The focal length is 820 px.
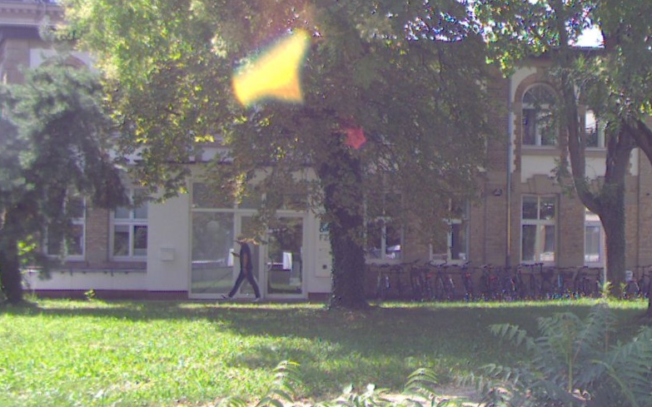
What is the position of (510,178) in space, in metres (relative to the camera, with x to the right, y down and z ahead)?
(5.90, -0.78, 25.71)

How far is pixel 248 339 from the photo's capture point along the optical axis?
10920mm

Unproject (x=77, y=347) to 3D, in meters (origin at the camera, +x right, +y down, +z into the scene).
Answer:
(-2.90, 1.66, 10.11)

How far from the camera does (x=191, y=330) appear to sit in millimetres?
12647

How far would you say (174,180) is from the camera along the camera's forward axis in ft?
66.8

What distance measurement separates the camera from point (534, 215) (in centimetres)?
2589

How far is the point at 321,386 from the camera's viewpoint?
786 centimetres

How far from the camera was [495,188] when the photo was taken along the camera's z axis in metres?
25.6

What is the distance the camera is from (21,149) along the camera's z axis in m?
18.3

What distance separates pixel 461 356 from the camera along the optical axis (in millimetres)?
9226

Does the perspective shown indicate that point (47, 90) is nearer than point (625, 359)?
No

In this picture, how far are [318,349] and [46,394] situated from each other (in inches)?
135

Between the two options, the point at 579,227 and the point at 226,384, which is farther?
the point at 579,227

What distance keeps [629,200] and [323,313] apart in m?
14.5

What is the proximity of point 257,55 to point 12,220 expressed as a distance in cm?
1106

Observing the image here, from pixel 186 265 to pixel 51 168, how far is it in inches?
315

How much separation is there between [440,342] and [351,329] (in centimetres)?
184

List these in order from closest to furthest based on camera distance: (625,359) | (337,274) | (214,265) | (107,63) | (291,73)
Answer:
(625,359) < (291,73) < (107,63) < (337,274) < (214,265)

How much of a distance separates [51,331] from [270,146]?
15.6 ft

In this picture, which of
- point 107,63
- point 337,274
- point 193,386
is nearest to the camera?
point 193,386

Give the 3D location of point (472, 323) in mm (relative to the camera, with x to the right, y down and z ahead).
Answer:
(2316, 1815, 12642)

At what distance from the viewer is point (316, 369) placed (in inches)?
330
